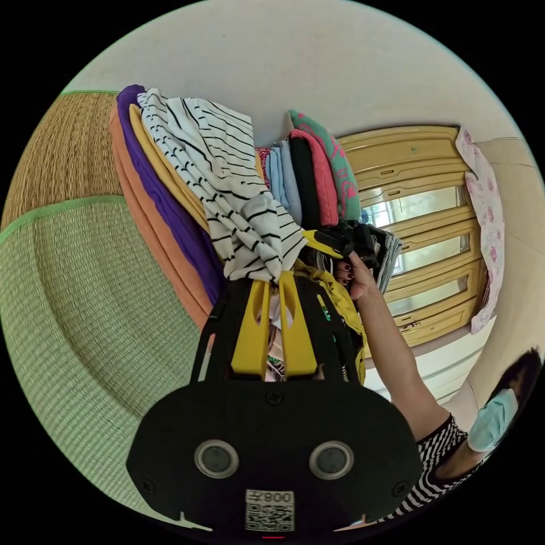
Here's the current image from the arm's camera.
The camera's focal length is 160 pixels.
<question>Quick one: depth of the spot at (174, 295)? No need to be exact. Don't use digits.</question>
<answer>twenty-four centimetres</answer>
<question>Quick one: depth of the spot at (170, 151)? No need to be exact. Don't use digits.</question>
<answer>fourteen centimetres</answer>
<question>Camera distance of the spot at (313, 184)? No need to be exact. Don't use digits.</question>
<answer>fifty-one centimetres</answer>
